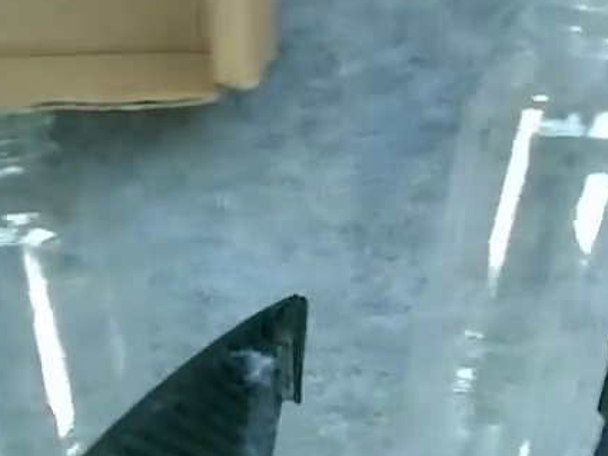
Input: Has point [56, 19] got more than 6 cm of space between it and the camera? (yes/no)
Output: yes
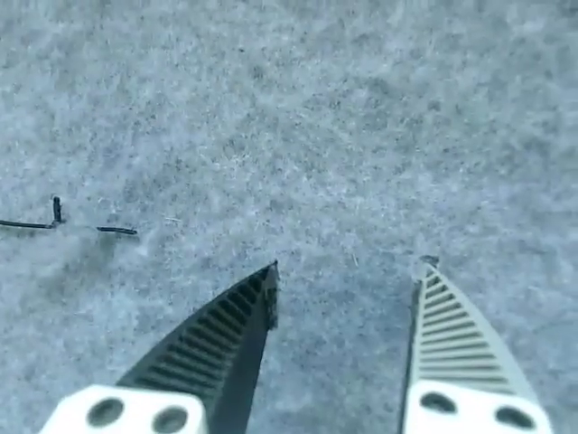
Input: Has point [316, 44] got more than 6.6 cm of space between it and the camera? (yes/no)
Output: yes
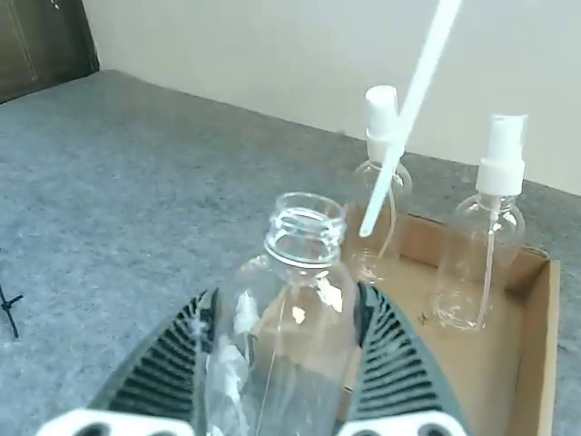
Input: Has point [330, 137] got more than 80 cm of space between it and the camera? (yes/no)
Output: no
